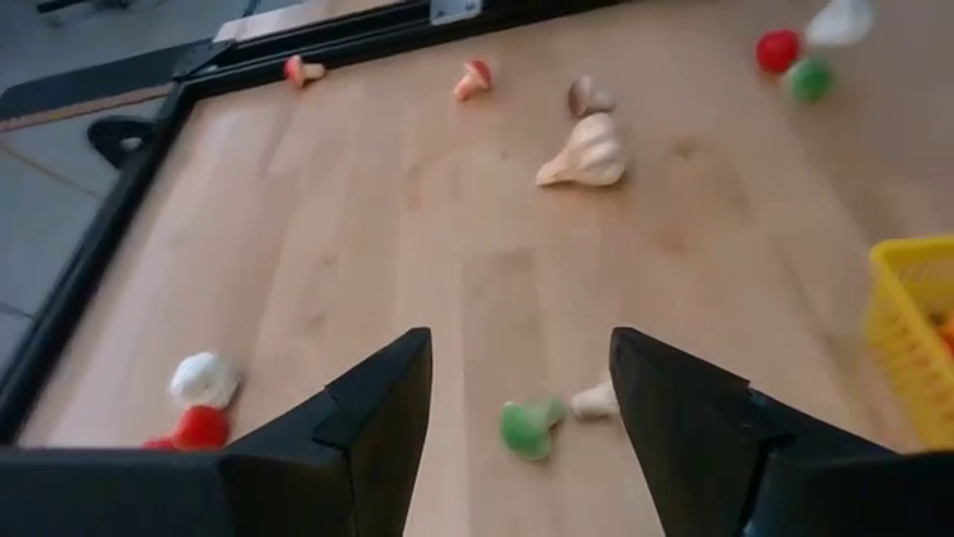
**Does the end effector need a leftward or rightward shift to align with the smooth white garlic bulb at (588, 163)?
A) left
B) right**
B

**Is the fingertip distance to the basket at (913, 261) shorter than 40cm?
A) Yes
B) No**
A

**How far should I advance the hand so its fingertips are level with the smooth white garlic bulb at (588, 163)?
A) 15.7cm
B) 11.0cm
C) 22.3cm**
C

